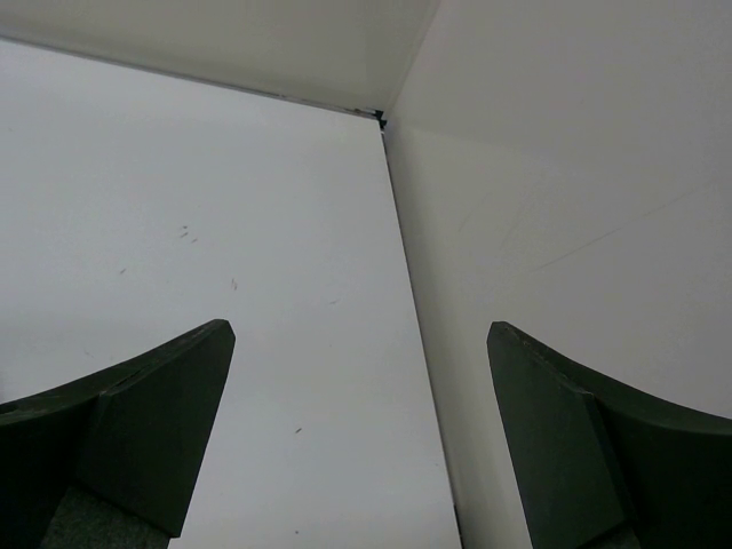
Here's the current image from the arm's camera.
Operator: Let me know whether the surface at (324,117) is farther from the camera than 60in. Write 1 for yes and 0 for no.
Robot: 0
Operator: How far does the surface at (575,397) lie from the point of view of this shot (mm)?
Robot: It's roughly 84mm from the lens.
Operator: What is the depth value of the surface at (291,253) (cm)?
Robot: Around 56.9cm.
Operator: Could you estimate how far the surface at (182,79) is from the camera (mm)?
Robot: Roughly 671mm from the viewpoint.
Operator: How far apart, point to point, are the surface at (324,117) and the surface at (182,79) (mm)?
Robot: 219mm or so.
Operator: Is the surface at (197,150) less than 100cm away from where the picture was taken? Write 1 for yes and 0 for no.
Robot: 1
